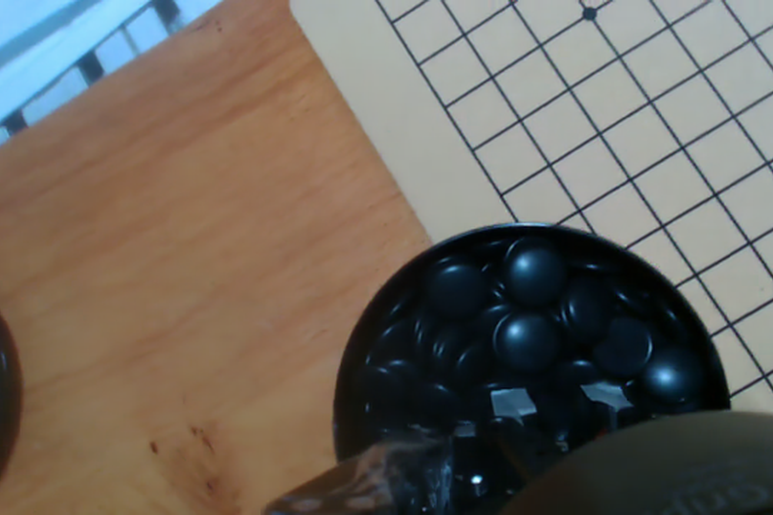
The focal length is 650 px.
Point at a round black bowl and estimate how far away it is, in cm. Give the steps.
Pixel: (526, 309)
Edge pixels: (347, 346), (703, 327)
Size in the image = √((703 − 347)² + (346 − 327)²) = 357 px
Real size ≈ 11.8 cm
Depth = focal length × real size ÷ size in the image = 650 × 11.8 ÷ 357 = 21.5 cm
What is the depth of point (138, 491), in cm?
27.5
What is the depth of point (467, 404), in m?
0.223
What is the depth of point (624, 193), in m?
0.262
